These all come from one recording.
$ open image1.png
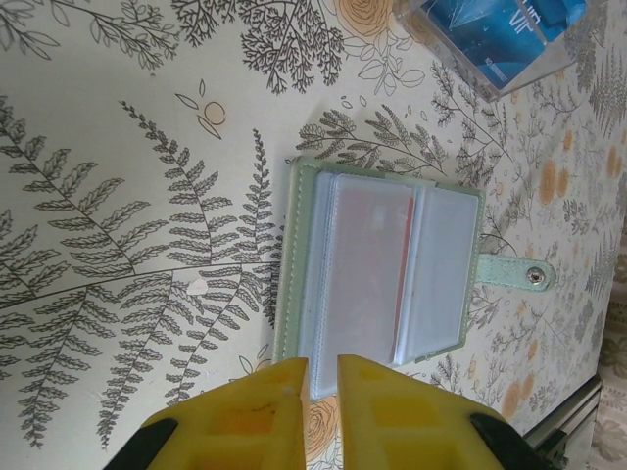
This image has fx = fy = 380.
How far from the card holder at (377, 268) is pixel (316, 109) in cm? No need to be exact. 8
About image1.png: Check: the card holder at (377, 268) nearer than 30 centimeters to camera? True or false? true
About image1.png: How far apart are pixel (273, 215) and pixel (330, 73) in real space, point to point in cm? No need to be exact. 6
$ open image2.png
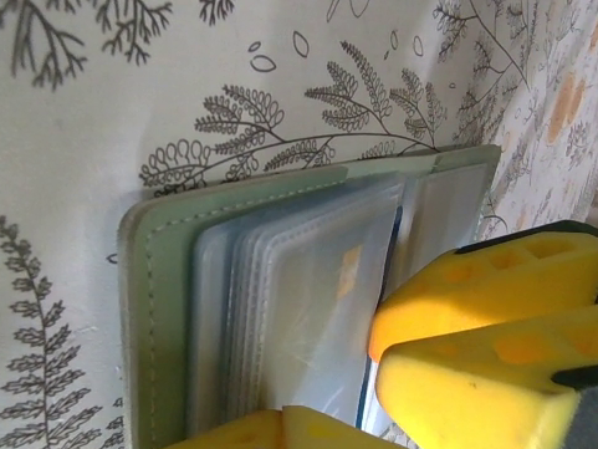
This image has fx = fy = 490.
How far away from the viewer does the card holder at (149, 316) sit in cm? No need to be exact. 7
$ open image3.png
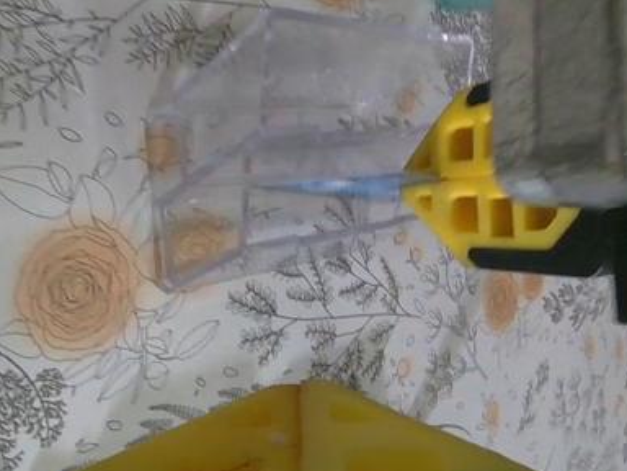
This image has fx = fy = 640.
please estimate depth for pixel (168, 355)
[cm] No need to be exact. 22
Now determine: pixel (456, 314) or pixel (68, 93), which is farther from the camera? pixel (456, 314)
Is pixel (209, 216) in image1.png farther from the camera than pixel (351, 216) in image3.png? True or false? false
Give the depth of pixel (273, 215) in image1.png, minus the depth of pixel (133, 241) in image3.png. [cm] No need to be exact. -6
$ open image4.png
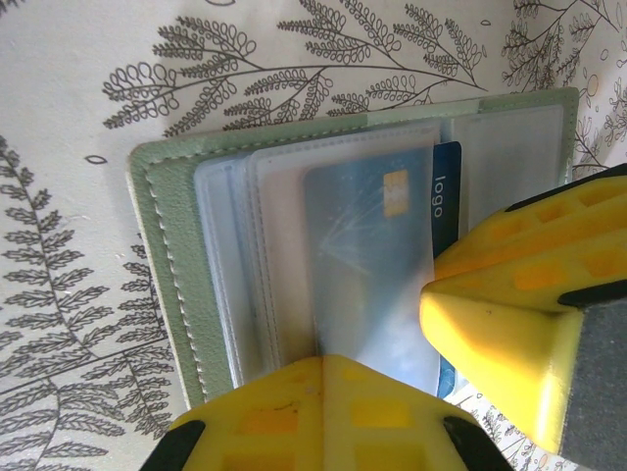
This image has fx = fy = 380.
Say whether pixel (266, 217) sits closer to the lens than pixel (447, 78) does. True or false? true
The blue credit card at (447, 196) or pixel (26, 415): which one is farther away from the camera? blue credit card at (447, 196)
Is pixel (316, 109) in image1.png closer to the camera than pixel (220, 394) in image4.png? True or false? false
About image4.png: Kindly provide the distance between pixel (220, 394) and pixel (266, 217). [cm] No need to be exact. 4
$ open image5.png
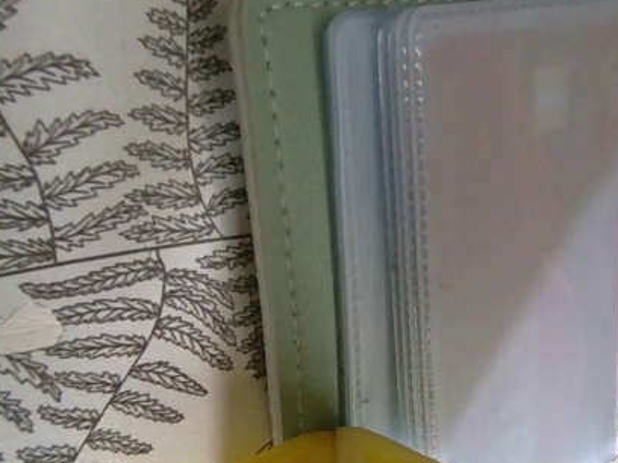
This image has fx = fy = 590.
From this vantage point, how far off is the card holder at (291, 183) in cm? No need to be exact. 8
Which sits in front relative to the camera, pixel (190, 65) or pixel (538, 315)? pixel (190, 65)
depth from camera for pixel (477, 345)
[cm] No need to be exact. 10
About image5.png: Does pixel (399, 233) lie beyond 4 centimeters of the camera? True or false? true
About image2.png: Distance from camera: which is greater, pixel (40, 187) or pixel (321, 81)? pixel (321, 81)
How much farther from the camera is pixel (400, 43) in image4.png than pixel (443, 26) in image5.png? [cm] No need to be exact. 2
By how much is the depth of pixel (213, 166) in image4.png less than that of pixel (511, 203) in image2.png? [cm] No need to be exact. 18
